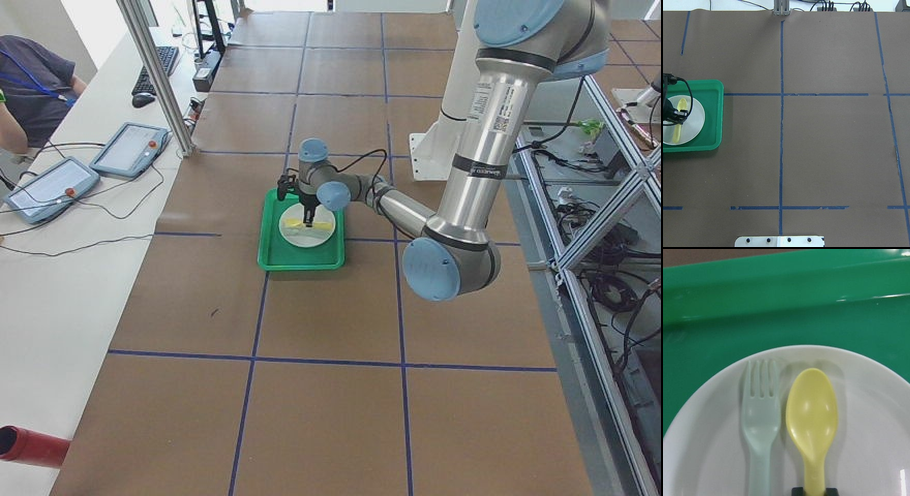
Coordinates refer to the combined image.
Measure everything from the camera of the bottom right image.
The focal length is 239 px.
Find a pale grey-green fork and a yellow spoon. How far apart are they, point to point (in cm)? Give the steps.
Pale grey-green fork: at (760, 419), depth ≈ 15.2 cm
Yellow spoon: at (812, 413), depth ≈ 15.0 cm
Offset in the image plane ≈ 3.3 cm
Depth offset = 15.2 - 15.0 = 0.2 cm
Straight-line distance = sqrt(offset in the image plane^2 + depth offset^2) = sqrt(3.3^2 + 0.2^2) = 3.3 cm
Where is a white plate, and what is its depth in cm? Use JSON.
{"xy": [880, 444], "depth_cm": 15.5}
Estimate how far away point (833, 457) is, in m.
0.154
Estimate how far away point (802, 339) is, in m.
0.167
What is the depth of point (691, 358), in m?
0.166
